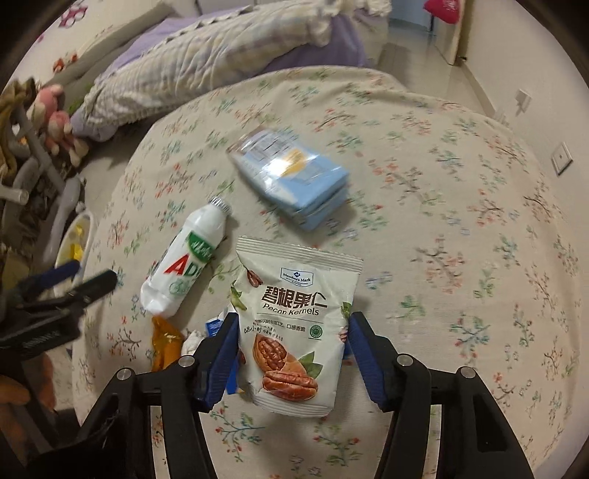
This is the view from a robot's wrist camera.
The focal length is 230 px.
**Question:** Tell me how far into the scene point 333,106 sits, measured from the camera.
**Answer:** 24.7 cm

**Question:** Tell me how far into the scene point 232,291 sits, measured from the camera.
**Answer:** 12.0 cm

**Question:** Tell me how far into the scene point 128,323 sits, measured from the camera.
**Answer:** 18.5 cm

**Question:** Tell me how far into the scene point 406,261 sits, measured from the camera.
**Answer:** 17.4 cm

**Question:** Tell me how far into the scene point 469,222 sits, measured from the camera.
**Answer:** 17.9 cm

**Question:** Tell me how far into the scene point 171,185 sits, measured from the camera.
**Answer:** 24.2 cm

